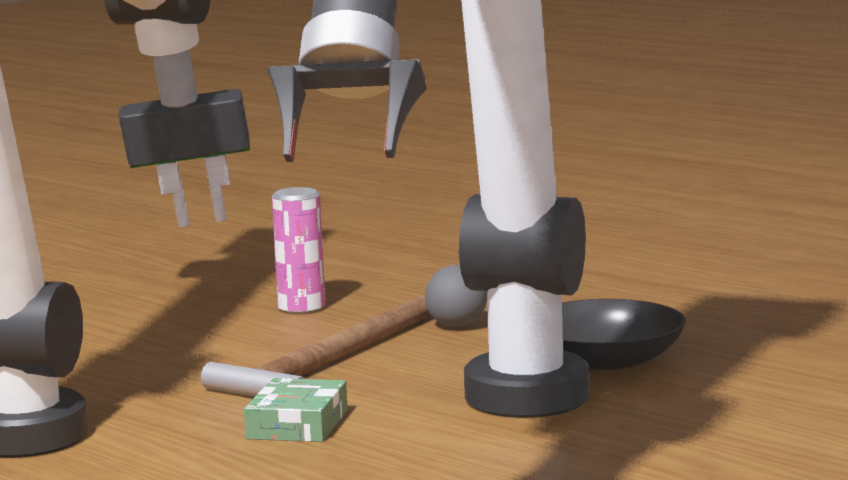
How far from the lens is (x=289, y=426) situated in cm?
183.5

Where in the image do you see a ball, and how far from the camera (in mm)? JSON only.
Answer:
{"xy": [453, 299], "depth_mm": 2143}

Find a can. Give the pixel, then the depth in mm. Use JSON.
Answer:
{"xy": [298, 250], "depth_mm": 2235}

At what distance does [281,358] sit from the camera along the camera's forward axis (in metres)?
2.004

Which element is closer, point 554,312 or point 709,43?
point 554,312

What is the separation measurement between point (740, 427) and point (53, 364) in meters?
0.616

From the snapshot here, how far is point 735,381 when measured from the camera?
77.25 inches

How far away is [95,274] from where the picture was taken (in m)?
2.466

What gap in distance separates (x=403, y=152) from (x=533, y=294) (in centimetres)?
129.6

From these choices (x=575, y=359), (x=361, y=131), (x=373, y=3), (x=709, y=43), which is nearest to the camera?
(x=373, y=3)

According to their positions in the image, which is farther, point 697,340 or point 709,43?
point 709,43

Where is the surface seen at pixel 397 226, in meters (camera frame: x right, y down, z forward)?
(-0.035, -0.018, 2.658)

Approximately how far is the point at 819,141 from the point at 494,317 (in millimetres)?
1351

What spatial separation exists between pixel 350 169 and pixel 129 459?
127.4cm

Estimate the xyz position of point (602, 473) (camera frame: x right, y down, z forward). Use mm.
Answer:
(151, 198, 1727)

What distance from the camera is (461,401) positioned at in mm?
1933

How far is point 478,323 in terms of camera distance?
2.194 m

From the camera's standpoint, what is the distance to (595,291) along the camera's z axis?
2.305 m

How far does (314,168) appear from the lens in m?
3.052
